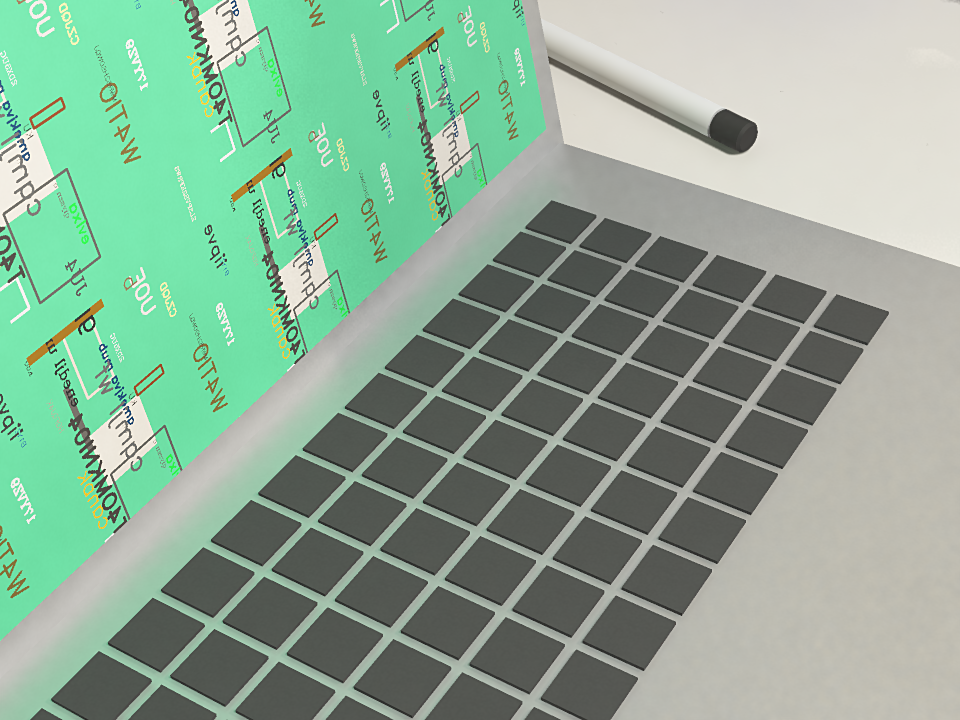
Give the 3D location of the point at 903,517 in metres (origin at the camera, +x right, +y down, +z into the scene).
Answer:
(0.105, 0.039, 0.409)

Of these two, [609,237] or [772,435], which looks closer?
[772,435]

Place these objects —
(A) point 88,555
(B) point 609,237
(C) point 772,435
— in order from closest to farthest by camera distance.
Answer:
1. (A) point 88,555
2. (C) point 772,435
3. (B) point 609,237

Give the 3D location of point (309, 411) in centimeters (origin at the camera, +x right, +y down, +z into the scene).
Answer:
(-4.6, 1.4, 44.5)

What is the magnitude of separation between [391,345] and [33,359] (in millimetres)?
122

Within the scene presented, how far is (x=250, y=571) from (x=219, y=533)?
0.052 ft

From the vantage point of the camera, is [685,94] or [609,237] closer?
[609,237]

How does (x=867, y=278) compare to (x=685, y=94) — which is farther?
(x=685, y=94)

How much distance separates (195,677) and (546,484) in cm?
10.1

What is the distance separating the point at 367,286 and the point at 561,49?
0.168m

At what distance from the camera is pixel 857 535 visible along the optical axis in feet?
1.327

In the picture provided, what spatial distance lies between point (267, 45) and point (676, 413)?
0.143 metres

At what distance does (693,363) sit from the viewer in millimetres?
454

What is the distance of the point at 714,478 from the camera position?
1.377 feet

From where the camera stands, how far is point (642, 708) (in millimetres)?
367

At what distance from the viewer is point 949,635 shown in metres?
0.380

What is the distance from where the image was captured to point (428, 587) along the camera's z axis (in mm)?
396

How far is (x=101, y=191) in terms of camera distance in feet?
1.239

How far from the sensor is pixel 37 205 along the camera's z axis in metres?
0.363

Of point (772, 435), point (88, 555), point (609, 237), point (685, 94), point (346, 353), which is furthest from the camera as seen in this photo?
point (685, 94)

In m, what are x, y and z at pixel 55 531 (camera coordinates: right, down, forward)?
(-0.099, 0.040, 0.384)

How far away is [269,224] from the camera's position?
0.428m

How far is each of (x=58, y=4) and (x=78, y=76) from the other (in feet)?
0.054
